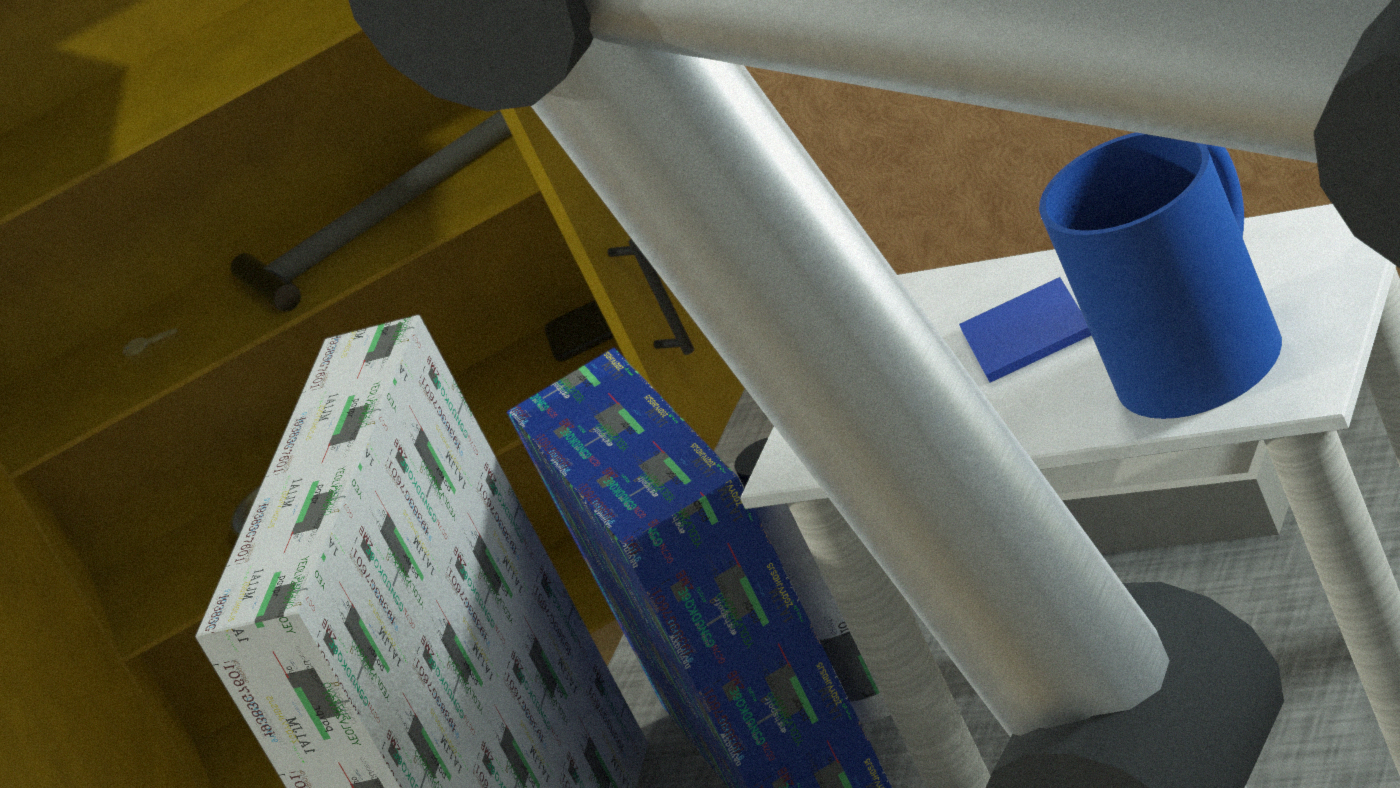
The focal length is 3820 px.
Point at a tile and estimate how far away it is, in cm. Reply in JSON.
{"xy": [1025, 329], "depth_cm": 171.9}
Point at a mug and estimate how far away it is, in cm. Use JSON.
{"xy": [1163, 272], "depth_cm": 158.1}
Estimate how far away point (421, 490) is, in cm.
181.4
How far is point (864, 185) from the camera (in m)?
2.23
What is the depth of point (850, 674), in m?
1.92
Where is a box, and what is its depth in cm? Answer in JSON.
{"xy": [694, 583], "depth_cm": 179.4}
